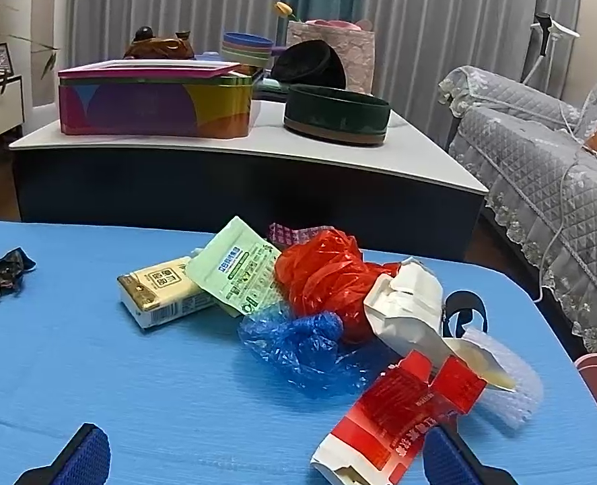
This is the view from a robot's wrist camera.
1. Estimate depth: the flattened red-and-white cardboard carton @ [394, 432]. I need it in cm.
24.9 cm
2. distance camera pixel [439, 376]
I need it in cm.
22.9 cm
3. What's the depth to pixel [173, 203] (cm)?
46.2 cm
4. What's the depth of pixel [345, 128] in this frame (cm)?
50.9 cm
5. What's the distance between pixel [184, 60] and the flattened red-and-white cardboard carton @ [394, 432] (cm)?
52.5 cm
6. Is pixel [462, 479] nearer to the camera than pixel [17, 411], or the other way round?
pixel [462, 479]
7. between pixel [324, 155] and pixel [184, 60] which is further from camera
pixel [184, 60]
